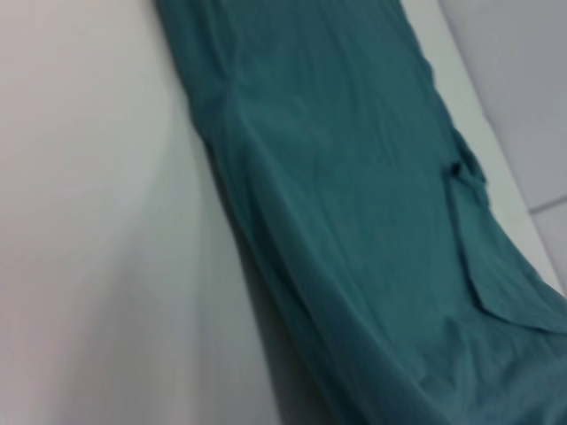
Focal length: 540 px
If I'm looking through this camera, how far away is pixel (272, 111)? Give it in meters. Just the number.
0.315
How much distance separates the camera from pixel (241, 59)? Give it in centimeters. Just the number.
30.7
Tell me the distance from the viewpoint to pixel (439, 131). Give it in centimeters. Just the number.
59.6
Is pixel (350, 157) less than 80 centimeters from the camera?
Yes.
